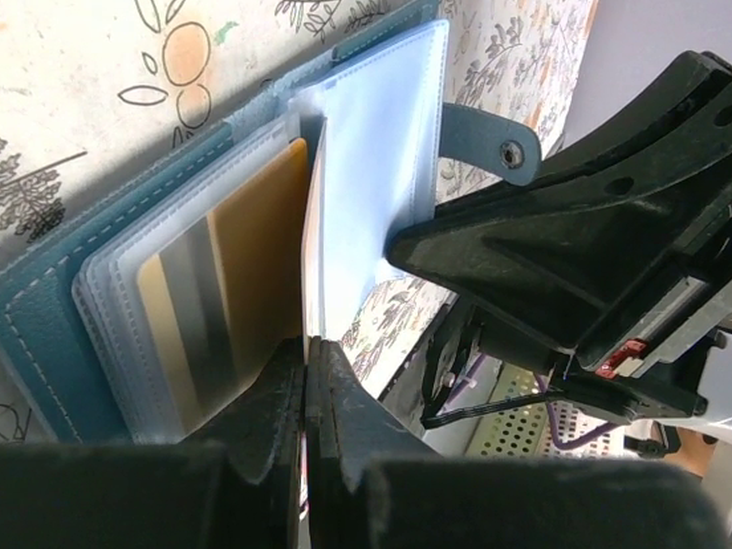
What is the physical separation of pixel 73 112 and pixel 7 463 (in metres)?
0.070

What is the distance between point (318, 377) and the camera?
0.111 m

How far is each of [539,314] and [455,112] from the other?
0.268ft

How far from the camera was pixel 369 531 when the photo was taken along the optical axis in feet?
0.103

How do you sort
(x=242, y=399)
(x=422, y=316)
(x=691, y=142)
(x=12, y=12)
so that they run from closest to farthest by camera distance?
(x=12, y=12)
(x=242, y=399)
(x=691, y=142)
(x=422, y=316)

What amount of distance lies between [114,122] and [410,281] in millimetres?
205

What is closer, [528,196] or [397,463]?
[397,463]

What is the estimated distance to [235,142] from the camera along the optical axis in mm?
116

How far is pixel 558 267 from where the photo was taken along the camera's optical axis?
0.690ft

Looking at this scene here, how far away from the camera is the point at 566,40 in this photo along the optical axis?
0.483 meters

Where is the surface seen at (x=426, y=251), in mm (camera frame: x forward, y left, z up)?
(209, -21, 8)

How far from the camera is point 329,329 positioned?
0.198m

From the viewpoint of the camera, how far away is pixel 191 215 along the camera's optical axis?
102 millimetres

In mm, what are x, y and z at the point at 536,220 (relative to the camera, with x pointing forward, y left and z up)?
(199, -57, 18)

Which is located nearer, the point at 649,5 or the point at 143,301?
the point at 143,301

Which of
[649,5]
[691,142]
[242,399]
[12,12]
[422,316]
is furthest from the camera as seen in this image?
[649,5]

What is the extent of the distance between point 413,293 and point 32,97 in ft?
0.776

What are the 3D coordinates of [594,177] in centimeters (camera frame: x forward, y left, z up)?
(19.3, -7.4, 3.2)

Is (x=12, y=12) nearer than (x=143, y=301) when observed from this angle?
Yes

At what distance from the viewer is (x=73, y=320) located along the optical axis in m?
0.090

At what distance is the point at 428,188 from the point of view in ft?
0.659

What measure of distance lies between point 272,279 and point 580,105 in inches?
23.30

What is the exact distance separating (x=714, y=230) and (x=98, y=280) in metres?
0.181
